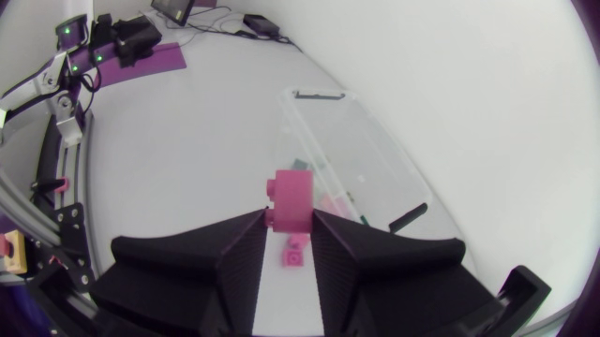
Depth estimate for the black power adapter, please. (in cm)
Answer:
93.2 cm
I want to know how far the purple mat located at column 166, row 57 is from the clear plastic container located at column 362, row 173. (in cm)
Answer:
77.1 cm
